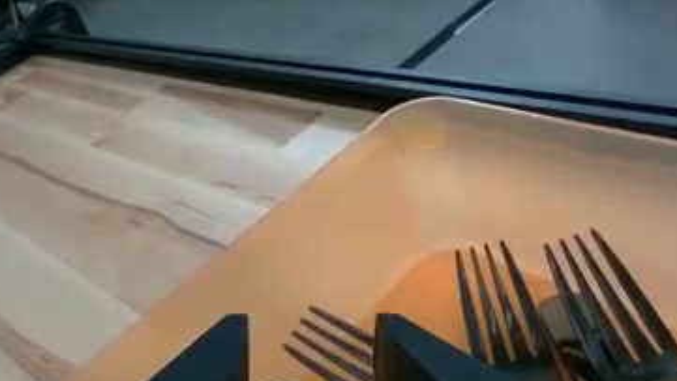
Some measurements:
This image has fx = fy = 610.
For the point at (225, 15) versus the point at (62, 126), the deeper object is the point at (225, 15).
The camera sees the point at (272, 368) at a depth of 213 mm.
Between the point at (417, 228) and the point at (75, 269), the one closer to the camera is the point at (417, 228).
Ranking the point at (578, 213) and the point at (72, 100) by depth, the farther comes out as the point at (72, 100).
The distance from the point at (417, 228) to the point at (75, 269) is 191 mm.
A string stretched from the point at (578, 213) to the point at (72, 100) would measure 455 mm.
